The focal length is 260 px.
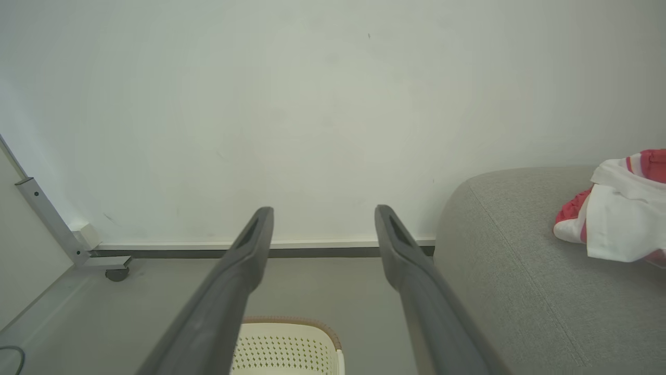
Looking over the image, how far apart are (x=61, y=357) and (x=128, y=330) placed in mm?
179

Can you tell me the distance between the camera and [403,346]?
0.59 meters

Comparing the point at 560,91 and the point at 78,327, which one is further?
the point at 78,327

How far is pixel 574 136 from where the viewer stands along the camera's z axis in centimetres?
58.4

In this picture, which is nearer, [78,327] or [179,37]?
[179,37]

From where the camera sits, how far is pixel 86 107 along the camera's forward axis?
26.43 inches

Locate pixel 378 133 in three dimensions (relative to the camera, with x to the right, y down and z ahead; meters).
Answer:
(0.112, -0.186, 0.633)

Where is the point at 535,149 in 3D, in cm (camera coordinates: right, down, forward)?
(50.0, -14.3, 61.3)

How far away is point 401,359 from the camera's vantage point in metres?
0.57

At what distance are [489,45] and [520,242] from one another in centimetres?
42.4

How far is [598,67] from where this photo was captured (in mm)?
506

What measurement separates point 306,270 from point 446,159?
531 mm

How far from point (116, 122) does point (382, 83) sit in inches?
28.63

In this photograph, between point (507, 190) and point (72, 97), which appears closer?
point (507, 190)

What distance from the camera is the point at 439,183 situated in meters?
0.68

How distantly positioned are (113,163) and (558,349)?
1.07 m

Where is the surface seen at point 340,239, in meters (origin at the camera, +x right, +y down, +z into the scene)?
(0.022, 0.103, 0.813)

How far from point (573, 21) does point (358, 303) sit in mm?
793

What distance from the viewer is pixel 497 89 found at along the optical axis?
556 millimetres

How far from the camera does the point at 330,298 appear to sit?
724mm

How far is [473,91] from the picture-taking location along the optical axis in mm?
564

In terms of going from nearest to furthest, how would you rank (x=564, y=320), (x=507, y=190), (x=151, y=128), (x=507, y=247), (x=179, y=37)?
(x=564, y=320) < (x=507, y=247) < (x=507, y=190) < (x=179, y=37) < (x=151, y=128)

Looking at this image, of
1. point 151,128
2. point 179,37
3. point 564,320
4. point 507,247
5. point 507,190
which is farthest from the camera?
point 151,128
